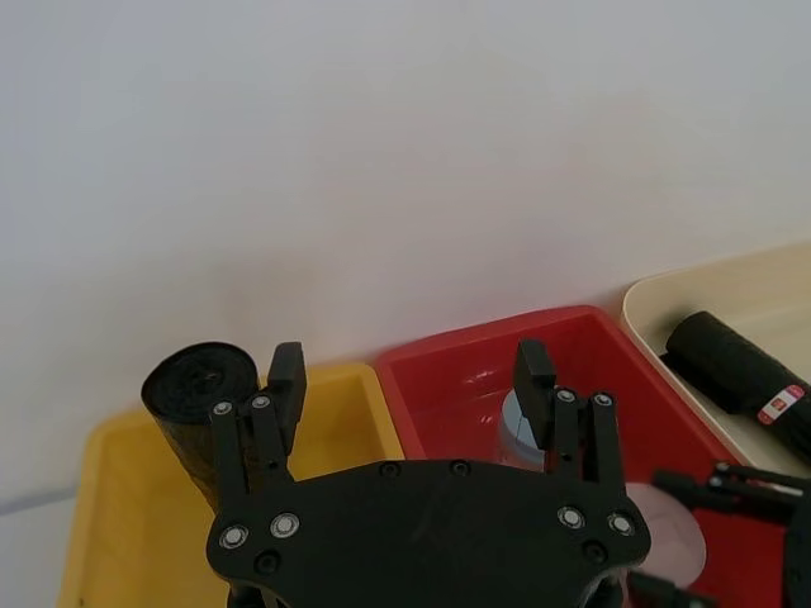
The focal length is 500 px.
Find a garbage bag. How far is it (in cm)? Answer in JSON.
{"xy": [738, 373], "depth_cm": 38.4}
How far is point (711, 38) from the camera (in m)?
0.279
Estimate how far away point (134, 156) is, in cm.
23.0
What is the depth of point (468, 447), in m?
0.358
